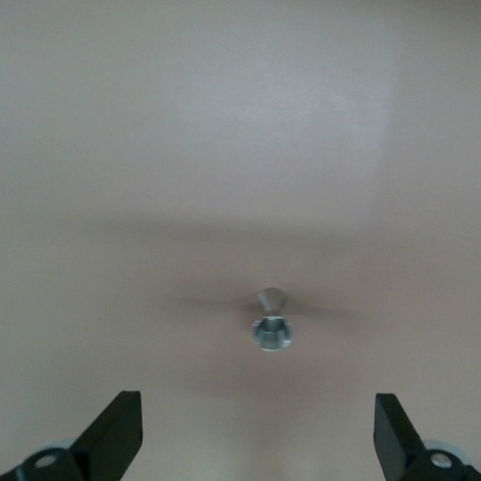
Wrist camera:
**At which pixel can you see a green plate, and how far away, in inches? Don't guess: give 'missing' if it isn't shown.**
missing

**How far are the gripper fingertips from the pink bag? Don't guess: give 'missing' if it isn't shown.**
missing

**is there a silvery hourglass jigger here**
Yep

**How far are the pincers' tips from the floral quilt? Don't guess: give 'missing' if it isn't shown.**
missing

